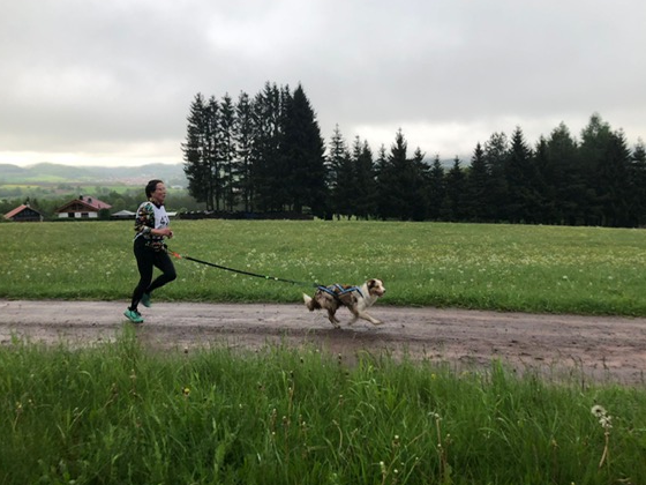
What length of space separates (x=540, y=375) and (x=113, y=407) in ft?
14.5

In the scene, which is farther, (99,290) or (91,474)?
(99,290)

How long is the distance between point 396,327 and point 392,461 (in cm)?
559

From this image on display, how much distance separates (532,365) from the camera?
6279 mm

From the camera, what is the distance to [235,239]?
2822 centimetres

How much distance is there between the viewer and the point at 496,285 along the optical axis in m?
12.2

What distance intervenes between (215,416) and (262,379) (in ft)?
2.68

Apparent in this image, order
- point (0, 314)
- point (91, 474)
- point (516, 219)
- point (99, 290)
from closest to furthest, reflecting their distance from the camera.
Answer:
point (91, 474)
point (0, 314)
point (99, 290)
point (516, 219)

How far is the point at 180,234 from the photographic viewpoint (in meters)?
31.8

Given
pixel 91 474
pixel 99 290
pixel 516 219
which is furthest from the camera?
pixel 516 219

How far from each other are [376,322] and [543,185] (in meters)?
79.1

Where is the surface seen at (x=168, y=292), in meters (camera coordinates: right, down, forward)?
(-3.73, 1.22, 11.42)

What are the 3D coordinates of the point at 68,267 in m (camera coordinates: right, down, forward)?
(-8.62, 0.84, 15.97)

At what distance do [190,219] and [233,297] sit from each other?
49362mm

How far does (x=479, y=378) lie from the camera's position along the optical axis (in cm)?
475

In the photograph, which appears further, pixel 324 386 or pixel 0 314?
pixel 0 314

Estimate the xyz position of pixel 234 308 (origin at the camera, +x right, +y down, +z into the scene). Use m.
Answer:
(-1.89, 1.42, 10.13)

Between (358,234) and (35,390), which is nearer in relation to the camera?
(35,390)

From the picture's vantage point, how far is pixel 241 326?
8.56 metres

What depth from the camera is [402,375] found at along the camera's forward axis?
15.4 feet

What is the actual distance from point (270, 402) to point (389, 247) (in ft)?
69.7

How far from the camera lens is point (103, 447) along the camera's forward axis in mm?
3422

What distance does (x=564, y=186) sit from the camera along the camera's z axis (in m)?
79.0
